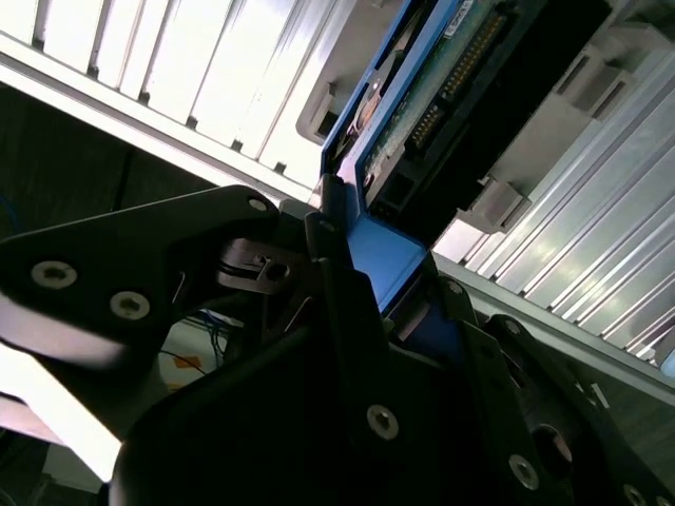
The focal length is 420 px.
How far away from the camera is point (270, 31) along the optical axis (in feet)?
0.999

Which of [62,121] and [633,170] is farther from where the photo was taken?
[62,121]

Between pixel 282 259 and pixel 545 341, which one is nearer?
pixel 282 259

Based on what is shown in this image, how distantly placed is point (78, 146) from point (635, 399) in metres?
2.262

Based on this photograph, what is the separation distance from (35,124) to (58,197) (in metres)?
0.218

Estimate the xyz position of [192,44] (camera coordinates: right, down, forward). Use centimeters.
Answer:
(-10.8, -15.4, 30.9)

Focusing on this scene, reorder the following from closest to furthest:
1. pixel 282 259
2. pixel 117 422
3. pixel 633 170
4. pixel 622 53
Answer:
pixel 117 422 < pixel 282 259 < pixel 622 53 < pixel 633 170

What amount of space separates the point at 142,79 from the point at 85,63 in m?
0.043

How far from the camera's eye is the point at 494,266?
413mm

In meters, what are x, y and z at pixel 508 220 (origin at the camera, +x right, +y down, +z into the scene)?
(0.147, -0.025, 0.355)

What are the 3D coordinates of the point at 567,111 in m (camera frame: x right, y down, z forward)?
(0.182, -0.110, 0.326)

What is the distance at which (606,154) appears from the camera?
13.96 inches

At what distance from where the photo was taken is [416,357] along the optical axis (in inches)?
3.66

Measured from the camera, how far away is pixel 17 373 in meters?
0.068

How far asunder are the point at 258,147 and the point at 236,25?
91 mm

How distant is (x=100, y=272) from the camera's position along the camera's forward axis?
0.236ft

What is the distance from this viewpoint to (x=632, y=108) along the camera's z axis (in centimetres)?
33.4

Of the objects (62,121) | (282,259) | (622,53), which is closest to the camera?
(282,259)

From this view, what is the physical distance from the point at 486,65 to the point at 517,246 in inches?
12.73

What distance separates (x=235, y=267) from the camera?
106 mm

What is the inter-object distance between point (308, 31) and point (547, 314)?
367mm

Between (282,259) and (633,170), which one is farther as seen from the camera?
(633,170)

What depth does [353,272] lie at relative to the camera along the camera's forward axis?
0.320ft
